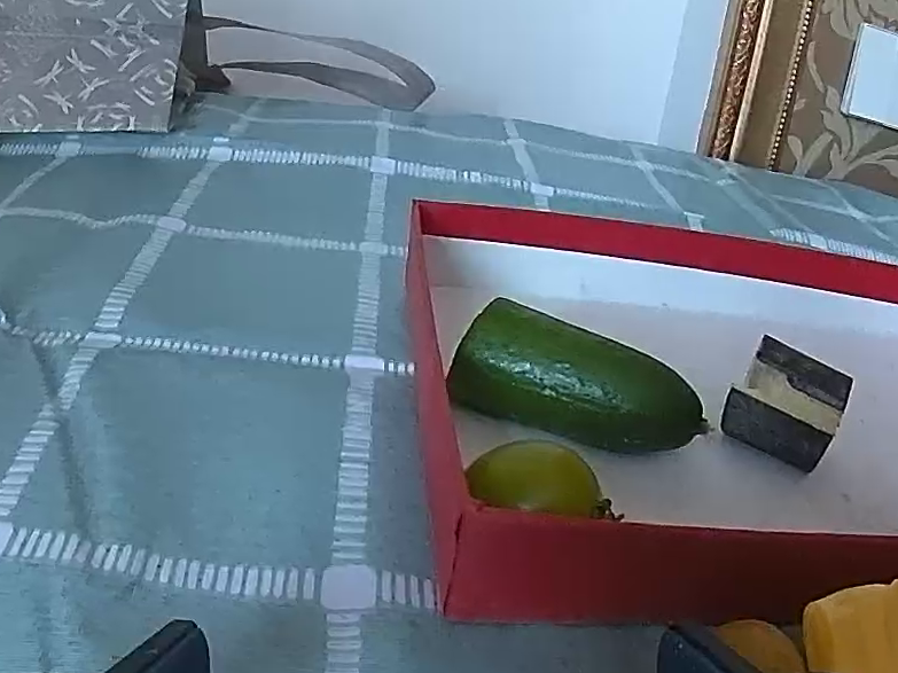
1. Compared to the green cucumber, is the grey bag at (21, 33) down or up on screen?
Up.
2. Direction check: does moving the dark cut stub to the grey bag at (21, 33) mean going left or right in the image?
Left.
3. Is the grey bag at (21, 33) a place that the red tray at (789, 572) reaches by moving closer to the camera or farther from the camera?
Farther.
